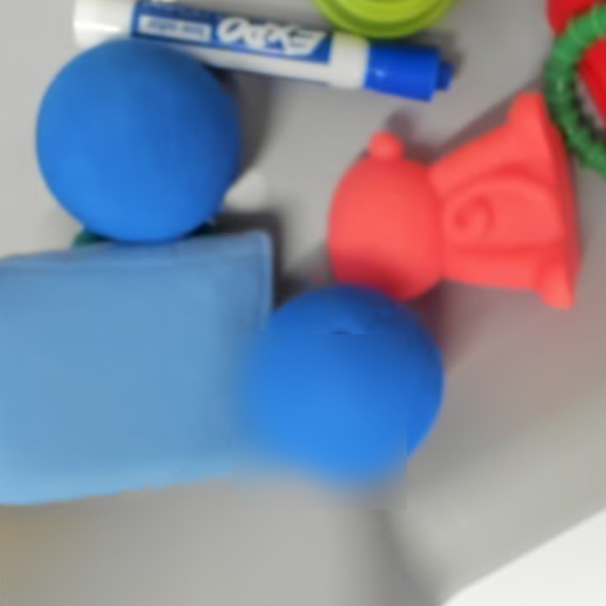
Side to side, the width of the dimpled blue foam ball at [135, 122] is about 6 cm.
The dimpled blue foam ball at [135, 122] appears at a camera distance of 24 cm.
